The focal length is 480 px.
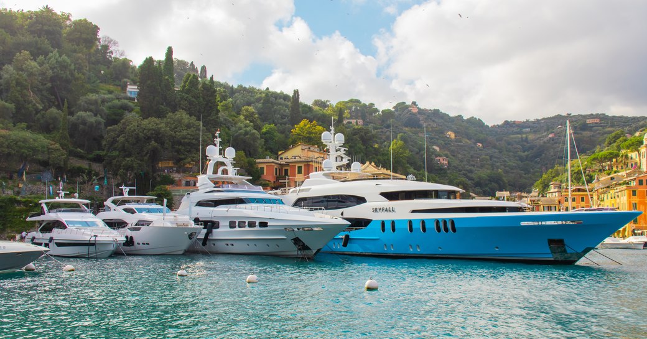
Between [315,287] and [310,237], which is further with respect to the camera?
[310,237]

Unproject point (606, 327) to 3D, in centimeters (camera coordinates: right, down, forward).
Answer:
(735, 410, 1254)

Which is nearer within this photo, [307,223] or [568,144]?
[307,223]

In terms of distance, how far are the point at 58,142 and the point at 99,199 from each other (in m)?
7.21

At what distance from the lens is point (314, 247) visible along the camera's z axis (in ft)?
84.6

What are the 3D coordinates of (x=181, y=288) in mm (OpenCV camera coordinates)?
(-5094, 4280, 17328)

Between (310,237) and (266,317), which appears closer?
(266,317)

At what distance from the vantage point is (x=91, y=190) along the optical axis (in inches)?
1925

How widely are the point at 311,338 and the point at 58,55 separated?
217ft

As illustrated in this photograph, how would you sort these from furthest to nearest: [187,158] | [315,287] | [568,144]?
[187,158]
[568,144]
[315,287]

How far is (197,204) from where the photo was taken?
31609 millimetres

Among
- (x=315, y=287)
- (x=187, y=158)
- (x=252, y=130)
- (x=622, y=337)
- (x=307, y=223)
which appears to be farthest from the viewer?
(x=252, y=130)

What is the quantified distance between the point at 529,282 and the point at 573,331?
6854 mm

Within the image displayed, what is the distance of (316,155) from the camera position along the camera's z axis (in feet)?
211

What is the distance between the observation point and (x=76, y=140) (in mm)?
56000

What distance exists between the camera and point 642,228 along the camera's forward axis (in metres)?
58.2

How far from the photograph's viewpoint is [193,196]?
32.0 meters

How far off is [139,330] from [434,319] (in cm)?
768

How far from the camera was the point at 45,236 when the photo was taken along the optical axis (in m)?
28.0

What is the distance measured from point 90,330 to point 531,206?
24.3 metres

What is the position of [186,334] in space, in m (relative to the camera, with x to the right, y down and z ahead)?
(-3.30, 3.97, 11.64)

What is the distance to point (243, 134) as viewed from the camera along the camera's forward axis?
65.4 metres

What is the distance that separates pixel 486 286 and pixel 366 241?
10.8 m
